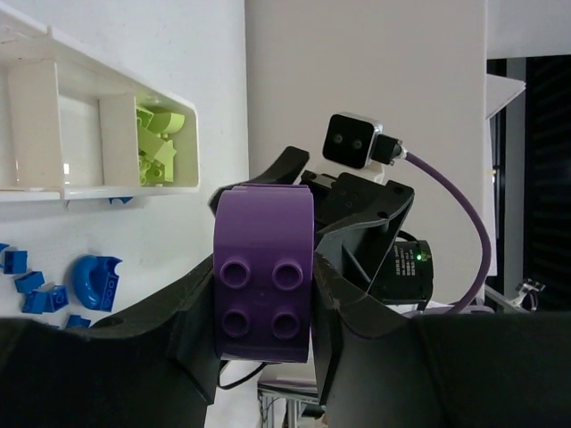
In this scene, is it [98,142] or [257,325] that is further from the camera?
[98,142]

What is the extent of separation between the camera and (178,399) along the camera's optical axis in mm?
74

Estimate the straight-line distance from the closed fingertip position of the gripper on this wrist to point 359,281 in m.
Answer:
0.10

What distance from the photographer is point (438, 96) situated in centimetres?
78.0

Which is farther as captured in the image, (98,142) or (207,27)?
(207,27)

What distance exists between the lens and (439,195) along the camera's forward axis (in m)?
0.80

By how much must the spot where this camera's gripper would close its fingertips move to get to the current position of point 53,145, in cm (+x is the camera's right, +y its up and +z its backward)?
(-14.8, 6.4, -7.8)

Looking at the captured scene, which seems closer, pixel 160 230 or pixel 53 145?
pixel 53 145

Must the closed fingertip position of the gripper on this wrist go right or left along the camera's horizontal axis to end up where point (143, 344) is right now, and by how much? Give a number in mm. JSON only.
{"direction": "left", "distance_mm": 17}

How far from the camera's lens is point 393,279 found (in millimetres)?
305

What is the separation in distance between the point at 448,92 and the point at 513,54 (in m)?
0.60

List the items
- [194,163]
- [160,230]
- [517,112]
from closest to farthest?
1. [194,163]
2. [160,230]
3. [517,112]

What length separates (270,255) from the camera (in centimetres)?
11.3

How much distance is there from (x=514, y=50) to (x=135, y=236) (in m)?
1.30

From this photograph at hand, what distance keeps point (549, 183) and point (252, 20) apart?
3203 millimetres

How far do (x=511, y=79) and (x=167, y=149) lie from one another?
1.42 m

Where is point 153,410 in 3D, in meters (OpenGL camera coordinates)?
(-0.025, -0.036, -0.066)

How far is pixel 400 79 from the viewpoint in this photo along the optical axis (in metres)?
0.79

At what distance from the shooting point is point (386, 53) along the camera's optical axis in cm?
78.8

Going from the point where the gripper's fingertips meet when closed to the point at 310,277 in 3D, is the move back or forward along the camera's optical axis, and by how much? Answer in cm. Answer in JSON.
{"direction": "back", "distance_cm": 3.5}

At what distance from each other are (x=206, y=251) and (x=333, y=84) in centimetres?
50.5

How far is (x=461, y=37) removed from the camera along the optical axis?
0.76 metres

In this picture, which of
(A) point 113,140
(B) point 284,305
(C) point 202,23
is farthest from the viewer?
(C) point 202,23

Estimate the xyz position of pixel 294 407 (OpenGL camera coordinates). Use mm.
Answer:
(20, -509, -939)

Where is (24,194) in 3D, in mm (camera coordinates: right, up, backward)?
(-137, 13, -180)

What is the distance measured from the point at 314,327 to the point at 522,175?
151.27 inches

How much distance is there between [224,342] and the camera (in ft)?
0.39
